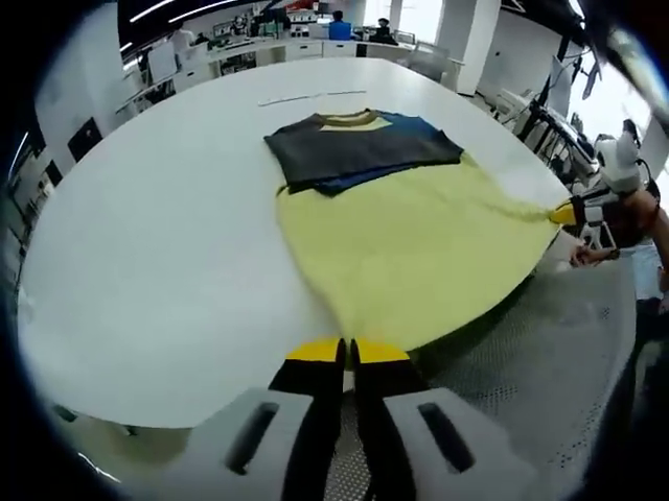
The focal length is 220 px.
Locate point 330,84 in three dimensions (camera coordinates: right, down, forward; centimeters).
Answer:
(-4.2, -49.7, 54.4)

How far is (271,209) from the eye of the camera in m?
0.259

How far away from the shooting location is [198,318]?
179 millimetres

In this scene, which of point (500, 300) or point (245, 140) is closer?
point (500, 300)

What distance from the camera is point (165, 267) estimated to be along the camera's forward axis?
205 mm

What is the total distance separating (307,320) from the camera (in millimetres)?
190

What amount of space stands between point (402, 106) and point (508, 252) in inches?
17.78

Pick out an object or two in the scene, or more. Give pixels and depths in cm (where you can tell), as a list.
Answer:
- yellow cloth (413, 251): 22.0 cm
- garment (356, 150): 32.0 cm
- white counter (147, 230)

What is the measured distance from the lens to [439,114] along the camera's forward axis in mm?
479

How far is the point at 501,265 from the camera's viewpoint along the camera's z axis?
20.5cm

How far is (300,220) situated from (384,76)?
751 millimetres

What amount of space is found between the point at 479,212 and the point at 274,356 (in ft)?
0.985

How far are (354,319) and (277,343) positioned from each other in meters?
0.073

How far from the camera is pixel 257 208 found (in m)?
0.259

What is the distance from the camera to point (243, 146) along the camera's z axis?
1.120ft

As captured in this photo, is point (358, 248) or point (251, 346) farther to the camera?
point (358, 248)

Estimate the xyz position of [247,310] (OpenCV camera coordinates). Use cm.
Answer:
(-9.3, 6.2, 19.0)

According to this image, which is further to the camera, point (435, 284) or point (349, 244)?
point (349, 244)
